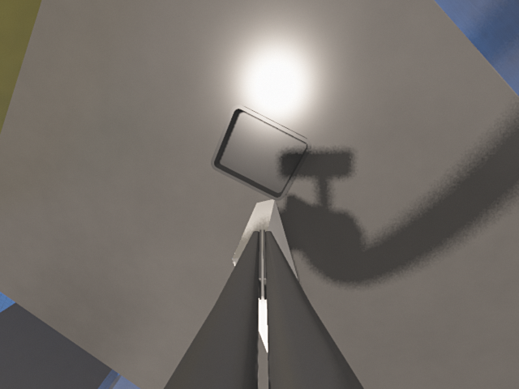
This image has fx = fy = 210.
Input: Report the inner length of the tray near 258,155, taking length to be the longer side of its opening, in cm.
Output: about 8cm
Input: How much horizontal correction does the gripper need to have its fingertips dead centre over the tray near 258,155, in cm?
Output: about 3cm
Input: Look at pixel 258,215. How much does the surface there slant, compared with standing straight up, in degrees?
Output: about 0°
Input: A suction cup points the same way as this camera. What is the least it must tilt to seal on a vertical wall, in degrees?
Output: about 70°
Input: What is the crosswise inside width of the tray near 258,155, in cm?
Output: about 7cm
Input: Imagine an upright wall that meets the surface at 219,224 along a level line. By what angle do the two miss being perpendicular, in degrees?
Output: about 0°
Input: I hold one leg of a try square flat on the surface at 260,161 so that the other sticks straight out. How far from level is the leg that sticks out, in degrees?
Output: about 90°
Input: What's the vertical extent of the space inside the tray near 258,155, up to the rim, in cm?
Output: about 2cm
